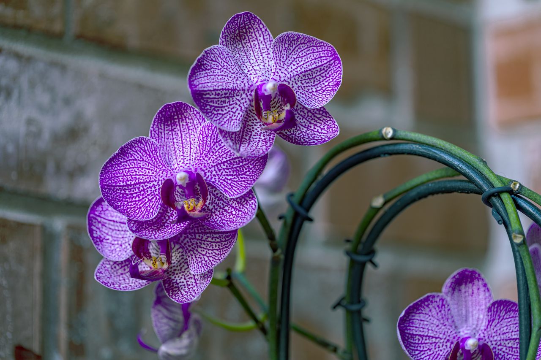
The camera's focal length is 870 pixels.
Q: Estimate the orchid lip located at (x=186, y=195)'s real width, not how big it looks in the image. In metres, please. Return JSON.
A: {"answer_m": 0.022}
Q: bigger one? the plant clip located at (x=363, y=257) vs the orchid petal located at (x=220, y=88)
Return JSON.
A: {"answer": "orchid petal"}
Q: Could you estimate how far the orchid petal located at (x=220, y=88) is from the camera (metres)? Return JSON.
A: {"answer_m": 0.388}
